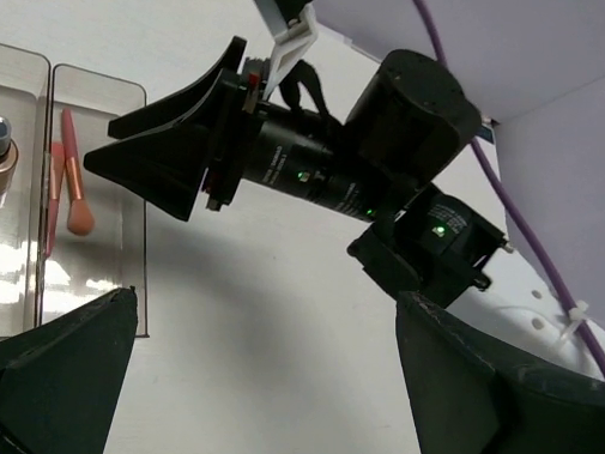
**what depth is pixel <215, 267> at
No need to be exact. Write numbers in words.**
Four hundred eighty-five millimetres.

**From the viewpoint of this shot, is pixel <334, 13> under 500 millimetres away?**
Nope.

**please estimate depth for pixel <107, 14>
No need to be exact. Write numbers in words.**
Four hundred eighty-five millimetres.

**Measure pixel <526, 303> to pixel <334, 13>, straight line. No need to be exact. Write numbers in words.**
Five hundred forty-five millimetres.

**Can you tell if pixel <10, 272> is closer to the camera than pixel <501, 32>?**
Yep.

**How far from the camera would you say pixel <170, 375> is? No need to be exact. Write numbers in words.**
Four hundred twenty-six millimetres.

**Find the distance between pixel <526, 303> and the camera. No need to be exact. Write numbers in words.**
Three hundred one millimetres.

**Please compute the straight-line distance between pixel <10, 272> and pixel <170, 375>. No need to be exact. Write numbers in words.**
One hundred sixty-four millimetres.

